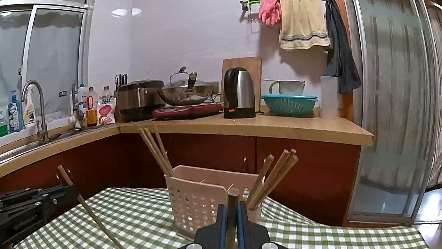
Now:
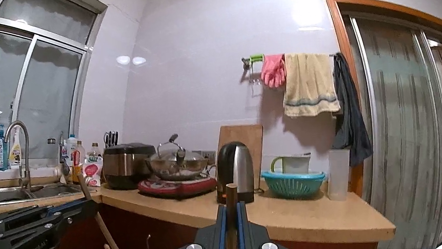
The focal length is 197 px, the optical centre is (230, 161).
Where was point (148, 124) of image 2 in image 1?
[154, 64]
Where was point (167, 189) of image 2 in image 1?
[180, 111]
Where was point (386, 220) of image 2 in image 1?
[367, 132]
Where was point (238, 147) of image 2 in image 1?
[240, 71]
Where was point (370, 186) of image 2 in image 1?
[360, 116]
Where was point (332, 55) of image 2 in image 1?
[324, 0]
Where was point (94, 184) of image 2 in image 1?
[109, 122]
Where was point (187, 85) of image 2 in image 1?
[190, 26]
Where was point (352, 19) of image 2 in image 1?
out of view
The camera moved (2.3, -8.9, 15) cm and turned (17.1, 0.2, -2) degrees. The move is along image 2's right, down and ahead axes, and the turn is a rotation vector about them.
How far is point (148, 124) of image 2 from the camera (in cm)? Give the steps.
Same point in image 1: (154, 64)
Lens distortion: too large to triangulate
Depth by eye ~ 139.8 cm
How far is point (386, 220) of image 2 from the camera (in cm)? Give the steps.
Same point in image 1: (367, 132)
Lens distortion: too large to triangulate
Depth by eye ~ 41.9 cm
